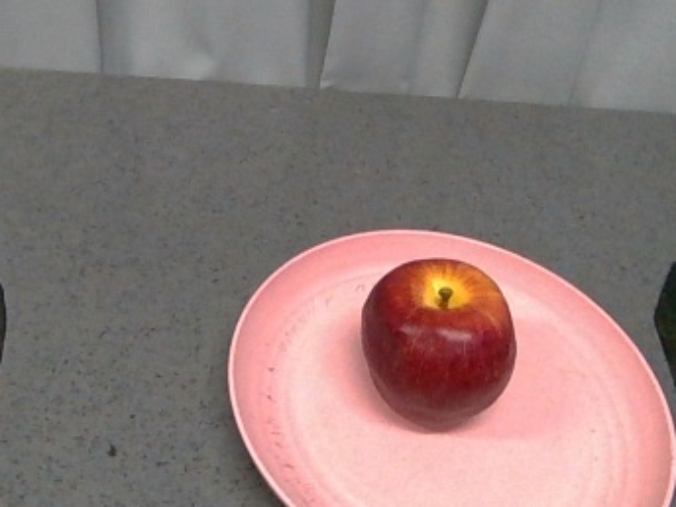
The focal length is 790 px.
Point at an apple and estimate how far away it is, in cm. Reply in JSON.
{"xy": [437, 325], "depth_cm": 37.7}
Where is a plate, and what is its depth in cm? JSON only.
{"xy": [523, 506], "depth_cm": 37.2}
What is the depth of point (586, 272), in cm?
53.2
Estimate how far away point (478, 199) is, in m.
0.592
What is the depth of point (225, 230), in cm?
54.4
